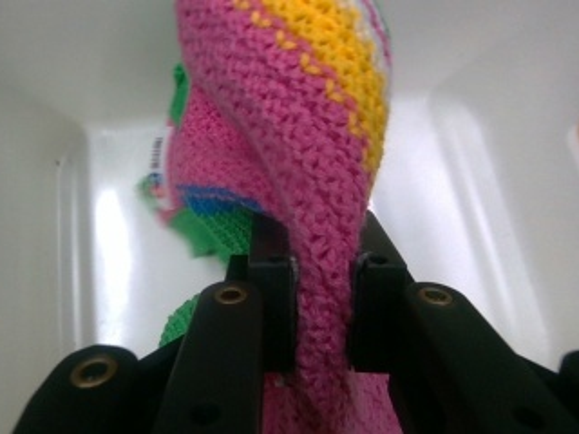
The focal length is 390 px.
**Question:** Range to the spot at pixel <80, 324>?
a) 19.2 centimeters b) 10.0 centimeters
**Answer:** a)

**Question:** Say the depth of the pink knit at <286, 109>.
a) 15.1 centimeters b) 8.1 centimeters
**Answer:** b)

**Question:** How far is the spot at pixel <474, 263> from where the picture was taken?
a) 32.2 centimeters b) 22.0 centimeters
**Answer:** b)

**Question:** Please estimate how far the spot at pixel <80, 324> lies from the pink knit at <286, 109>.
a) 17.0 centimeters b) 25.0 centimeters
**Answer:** a)

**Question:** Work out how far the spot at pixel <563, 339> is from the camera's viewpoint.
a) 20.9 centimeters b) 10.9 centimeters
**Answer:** a)

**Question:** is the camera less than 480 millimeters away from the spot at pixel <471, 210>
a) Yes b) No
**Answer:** a)

